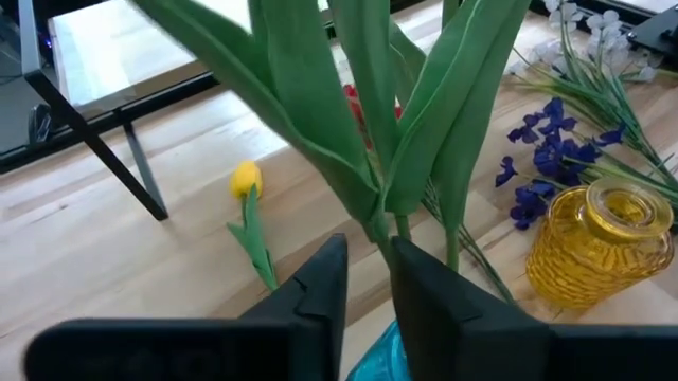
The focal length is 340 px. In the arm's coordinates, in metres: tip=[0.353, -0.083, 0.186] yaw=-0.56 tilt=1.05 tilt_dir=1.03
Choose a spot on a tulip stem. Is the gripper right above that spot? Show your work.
Tulip stem: pixel (400, 218)
Where the gripper would land: (373, 252)
Offset right in the picture ≈ 0.009 m
Offset up in the picture ≈ 0.012 m
Picture right, in the arm's axes = (cos(yaw), sin(yaw)) = (cos(-0.56), sin(-0.56)) = (0.847, -0.531)
Picture up, in the arm's axes = (-sin(yaw), cos(yaw)) = (0.531, 0.847)
Move = offset right × picture right + offset up × picture up = 0.009 × (0.847, -0.531) + 0.012 × (0.531, 0.847) = (0.014, 0.005) m
Target = tip + move = (0.353, -0.083) + (0.014, 0.005) = (0.367, -0.078) m
Length of the move = √(0.014² + 0.005²) = 0.015 m
Lined up (within 0.02 m)? 0.015 < 0.02, so yes
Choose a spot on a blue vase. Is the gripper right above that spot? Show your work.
Blue vase: pixel (379, 356)
Where the gripper would land: (373, 252)
Offset right in the picture ≈ 0.004 m
Offset up in the picture ≈ -0.009 m
Picture right, in the arm's axes = (cos(yaw), sin(yaw)) = (cos(-0.56), sin(-0.56)) = (0.847, -0.531)
Picture up, in the arm's axes = (-sin(yaw), cos(yaw)) = (0.531, 0.847)
Move = offset right × picture right + offset up × picture up = 0.004 × (0.847, -0.531) + (-0.009) × (0.531, 0.847) = (-0.001, -0.010) m
Target = tip + move = (0.353, -0.083) + (-0.001, -0.010) = (0.352, -0.093) m
Length of the move = √((-0.001)² + (-0.010)²) = 0.010 m
Lined up (within 0.02 m)? 0.010 < 0.02, so yes
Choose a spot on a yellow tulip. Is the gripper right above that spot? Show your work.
Yellow tulip: pixel (246, 178)
Where the gripper would land: (373, 252)
Offset right in the picture ≈ -0.116 m
Offset up in the picture ≈ 0.182 m
Picture right, in the arm's axes = (cos(yaw), sin(yaw)) = (cos(-0.56), sin(-0.56)) = (0.847, -0.531)
Picture up, in the arm's axes = (-sin(yaw), cos(yaw)) = (0.531, 0.847)
Move = offset right × picture right + offset up × picture up = -0.116 × (0.847, -0.531) + 0.182 × (0.531, 0.847) = (-0.002, 0.216) m
Target = tip + move = (0.353, -0.083) + (-0.002, 0.216) = (0.351, 0.133) m
Length of the move = √((-0.002)² + 0.216²) = 0.216 m
Lined up (within 0.02 m)? 0.216 ≥ 0.02, so no
